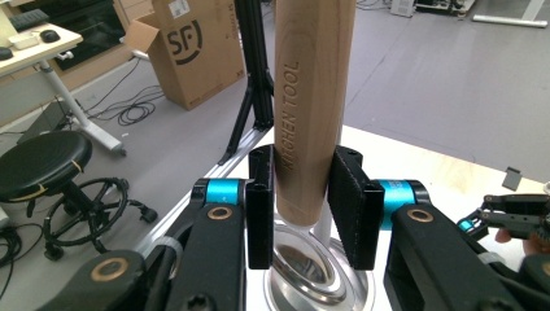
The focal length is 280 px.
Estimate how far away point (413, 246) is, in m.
0.060
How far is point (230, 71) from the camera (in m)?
1.894
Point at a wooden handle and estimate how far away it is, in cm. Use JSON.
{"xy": [314, 22], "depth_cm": 7.3}
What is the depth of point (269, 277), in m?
0.388
